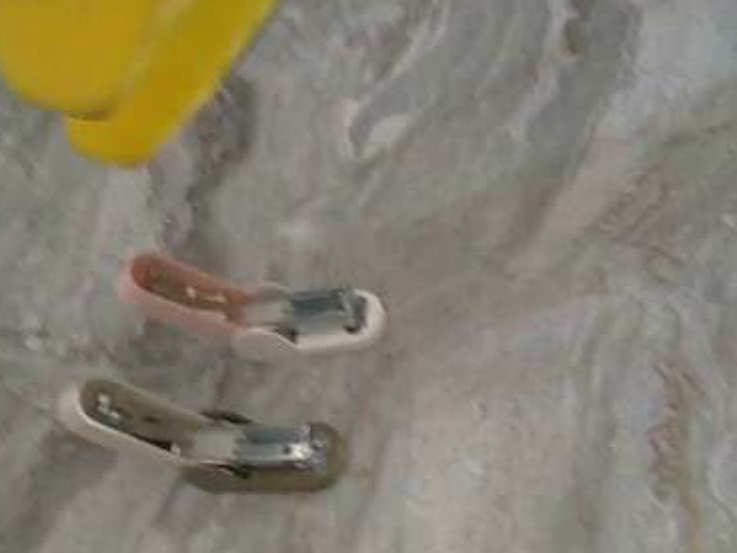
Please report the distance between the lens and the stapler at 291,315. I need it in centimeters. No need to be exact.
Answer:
34 cm
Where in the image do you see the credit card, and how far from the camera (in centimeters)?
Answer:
I can't see the credit card here.
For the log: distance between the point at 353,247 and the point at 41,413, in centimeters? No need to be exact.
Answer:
18 cm
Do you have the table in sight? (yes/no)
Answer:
Yes
